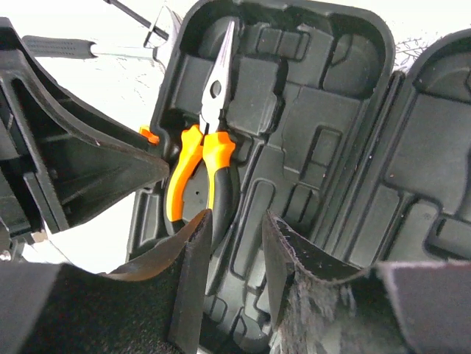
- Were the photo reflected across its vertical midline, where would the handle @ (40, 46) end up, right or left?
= right
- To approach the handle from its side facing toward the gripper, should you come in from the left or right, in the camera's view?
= right
